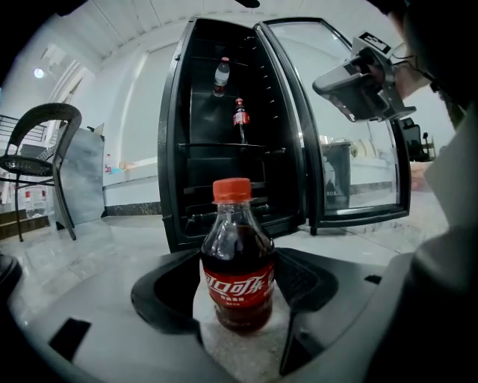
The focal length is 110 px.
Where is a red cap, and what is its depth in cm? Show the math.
Location: (229, 191)
Opposite edges: (232, 178), (232, 202)
Size in the image = 202 − 178 = 24 px
Physical size ≈ 2.1 cm
Distance = focal length × physical size ÷ size in the image = 110 × 2.1 ÷ 24 = 9.6 cm
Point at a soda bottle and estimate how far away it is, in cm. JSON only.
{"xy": [241, 120], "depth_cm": 37.7}
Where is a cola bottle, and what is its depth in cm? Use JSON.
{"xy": [243, 244], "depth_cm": 9.2}
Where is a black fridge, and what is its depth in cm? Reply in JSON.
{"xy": [281, 140], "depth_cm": 35.4}
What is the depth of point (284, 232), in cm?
32.8
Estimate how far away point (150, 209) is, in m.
0.750
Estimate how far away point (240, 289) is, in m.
0.083
